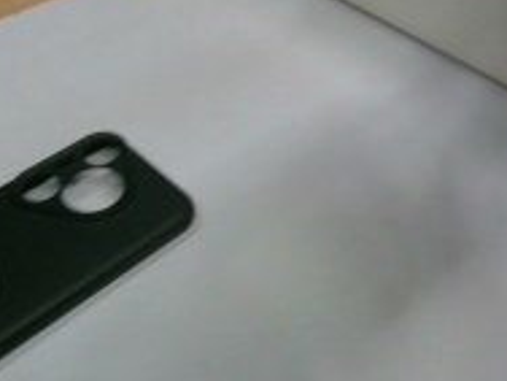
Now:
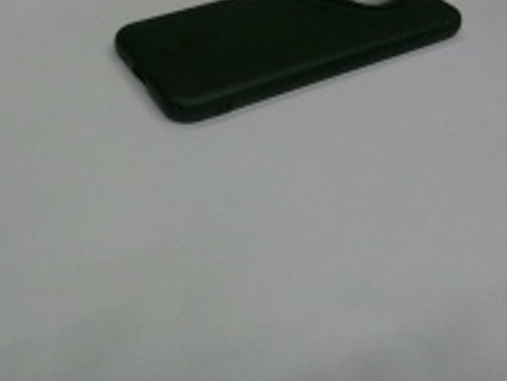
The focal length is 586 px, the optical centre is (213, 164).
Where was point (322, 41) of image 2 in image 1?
[35, 285]
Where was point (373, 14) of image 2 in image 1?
[97, 226]
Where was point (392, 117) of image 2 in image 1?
out of view
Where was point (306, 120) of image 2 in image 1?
out of view
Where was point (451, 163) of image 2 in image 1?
out of view
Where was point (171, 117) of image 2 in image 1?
out of view
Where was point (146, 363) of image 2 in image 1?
out of view
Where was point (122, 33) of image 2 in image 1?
out of view
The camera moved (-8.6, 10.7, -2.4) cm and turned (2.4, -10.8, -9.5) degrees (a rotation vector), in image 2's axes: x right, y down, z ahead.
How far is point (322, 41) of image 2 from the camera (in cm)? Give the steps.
In image 1: (35, 285)
Lens distortion: small
With the camera's turn undone = (35, 285) rotated by (-2.4, 10.8, 9.5) degrees = (130, 284)
Parallax in y = 284 - 41 = 243 px
Pixels from centre = 284 - 164 = 120 px
Depth = (focal length * move down - pixels from centre * move ahead) / parallax = (586 * 10.7 - 120 * (-2.4)) / 243 = (6270.2 - (-288)) / 243 = 6558.2 / 243 = 27.0 cm
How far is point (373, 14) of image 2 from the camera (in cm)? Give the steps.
In image 1: (97, 226)
Lens distortion: small
With the camera's turn undone = (97, 226) rotated by (-2.4, 10.8, 9.5) degrees = (198, 239)
Parallax in y = 239 - 14 = 225 px
Pixels from centre = 239 - 164 = 75 px
Depth = (focal length * move down - pixels from centre * move ahead) / parallax = (586 * 10.7 - 75 * (-2.4)) / 225 = (6270.2 - (-180)) / 225 = 6450.2 / 225 = 28.7 cm
